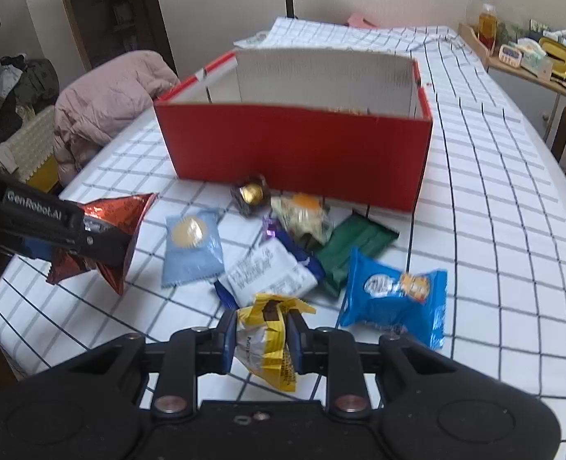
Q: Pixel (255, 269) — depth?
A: about 24.3 cm
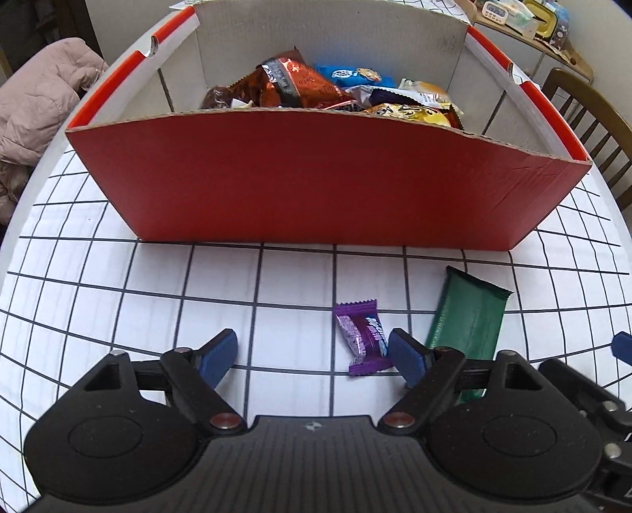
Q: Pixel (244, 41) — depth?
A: about 22.8 cm
